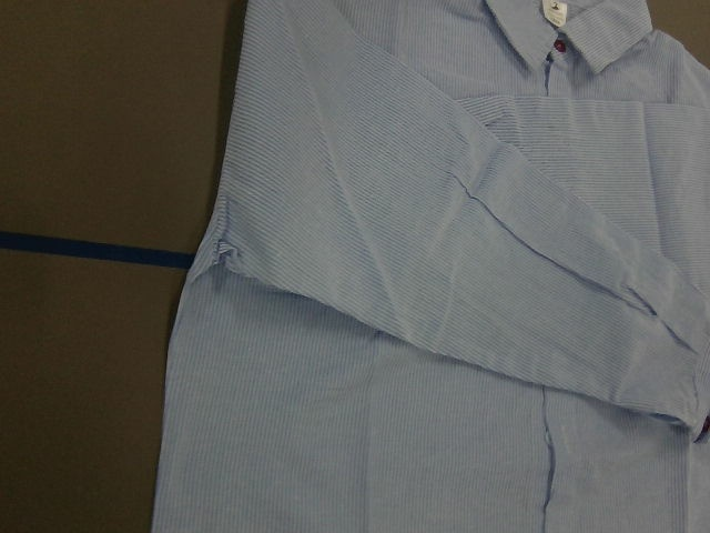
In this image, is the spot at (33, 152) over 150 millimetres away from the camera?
yes
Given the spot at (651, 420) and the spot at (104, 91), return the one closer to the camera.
spot at (104, 91)
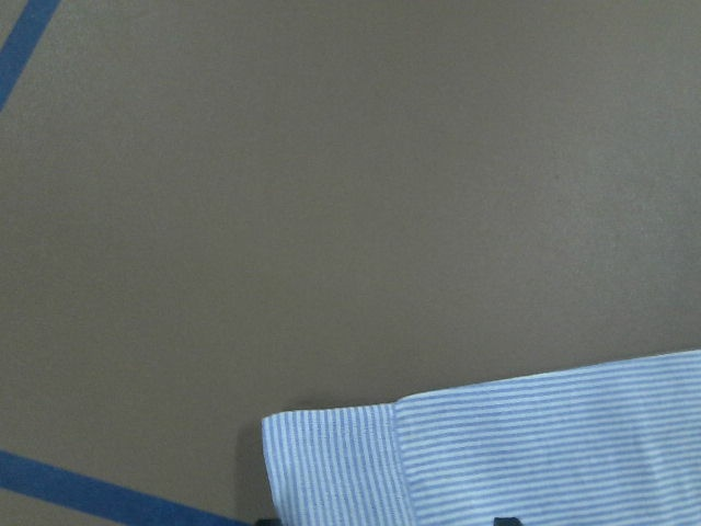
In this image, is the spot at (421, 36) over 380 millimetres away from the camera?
no
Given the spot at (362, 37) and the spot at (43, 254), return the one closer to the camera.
spot at (43, 254)
